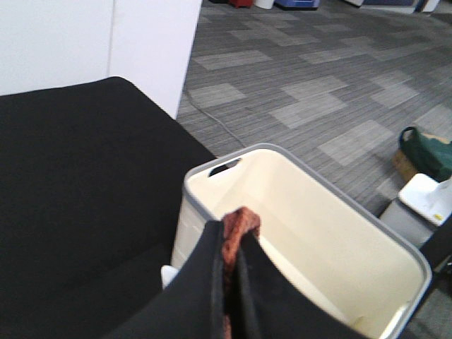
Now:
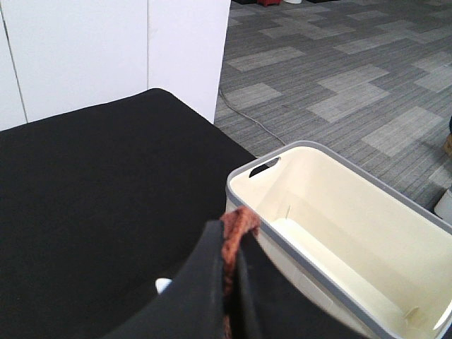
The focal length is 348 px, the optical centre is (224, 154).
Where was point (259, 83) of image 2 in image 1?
[224, 83]
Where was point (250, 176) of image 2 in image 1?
[209, 175]
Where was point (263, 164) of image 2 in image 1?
[223, 164]
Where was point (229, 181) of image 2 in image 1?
[187, 179]
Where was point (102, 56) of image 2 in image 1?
[59, 36]
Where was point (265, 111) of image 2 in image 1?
[229, 112]
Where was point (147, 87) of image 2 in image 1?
[107, 74]
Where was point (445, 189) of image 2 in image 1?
[390, 200]
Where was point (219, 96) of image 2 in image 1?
[183, 92]
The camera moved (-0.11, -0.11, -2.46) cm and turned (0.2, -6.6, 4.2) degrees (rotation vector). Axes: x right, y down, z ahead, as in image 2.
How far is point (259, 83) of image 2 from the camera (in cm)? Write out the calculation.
In image 1: (224, 83)
Lens distortion: small
Corrected for the turn = (224, 83) rotated by (-0.2, 6.6, -4.2) degrees = (259, 83)
Shift in x = 259 - 259 = 0 px, too small to triangulate
Depth ≈ 315.5 cm
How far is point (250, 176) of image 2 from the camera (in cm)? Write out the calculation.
In image 1: (209, 175)
Lens distortion: small
Corrected for the turn = (209, 175) rotated by (-0.2, 6.6, -4.2) degrees = (251, 176)
Shift in x = 251 - 250 = 1 px, too small to triangulate
Depth ≈ 66.1 cm
